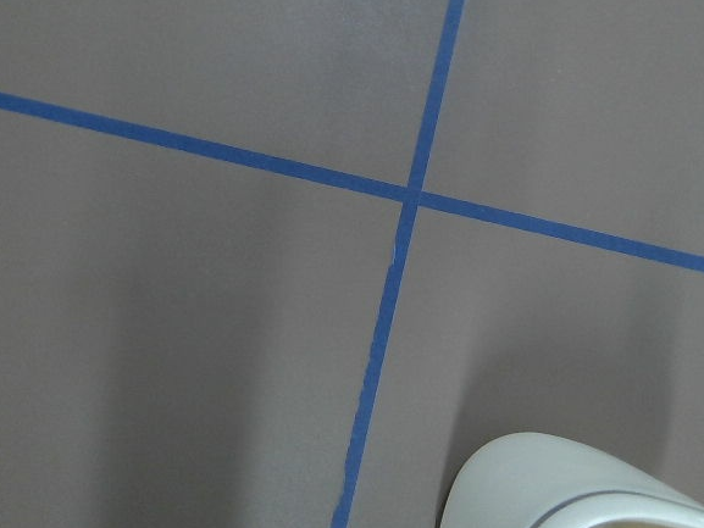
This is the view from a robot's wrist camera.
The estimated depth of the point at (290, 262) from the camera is thirty-six centimetres.
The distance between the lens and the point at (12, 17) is thirty-six centimetres.
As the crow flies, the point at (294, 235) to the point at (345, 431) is thirteen centimetres.
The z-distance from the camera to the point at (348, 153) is thirty-six centimetres.
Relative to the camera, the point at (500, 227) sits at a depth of thirty-seven centimetres.
